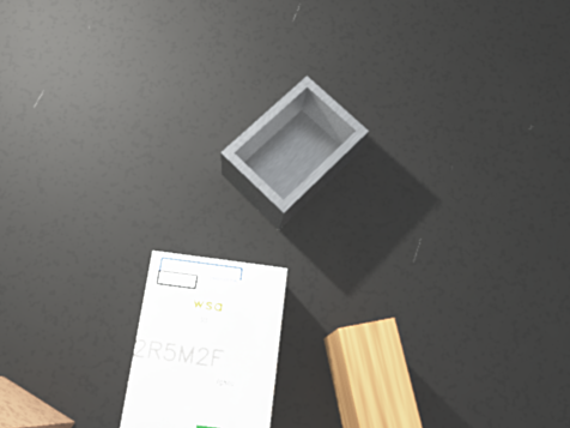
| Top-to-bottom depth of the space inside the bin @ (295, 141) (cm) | 4.2 |
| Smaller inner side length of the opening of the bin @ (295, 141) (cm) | 5.4 |
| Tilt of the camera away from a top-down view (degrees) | 17 |
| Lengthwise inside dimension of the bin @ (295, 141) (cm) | 8.4 |
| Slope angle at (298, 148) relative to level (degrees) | 0 |
